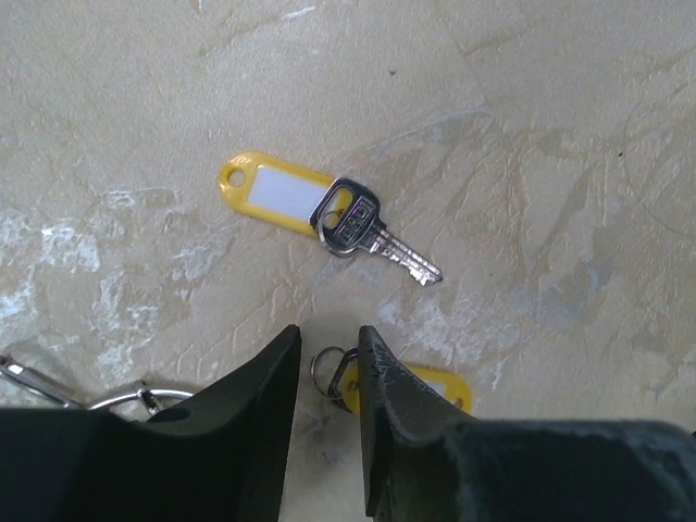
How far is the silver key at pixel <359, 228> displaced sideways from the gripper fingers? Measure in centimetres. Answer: right: 1.0 cm
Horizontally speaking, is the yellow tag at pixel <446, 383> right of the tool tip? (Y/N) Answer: Y
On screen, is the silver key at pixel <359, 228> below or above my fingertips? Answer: above
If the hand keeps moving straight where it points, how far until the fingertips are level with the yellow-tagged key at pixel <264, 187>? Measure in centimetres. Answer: roughly 3.9 cm
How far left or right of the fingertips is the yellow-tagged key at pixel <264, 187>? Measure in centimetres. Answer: left: 2.3 cm
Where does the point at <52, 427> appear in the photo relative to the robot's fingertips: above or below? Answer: below
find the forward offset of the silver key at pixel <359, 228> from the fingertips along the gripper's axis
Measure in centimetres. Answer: roughly 2.9 cm
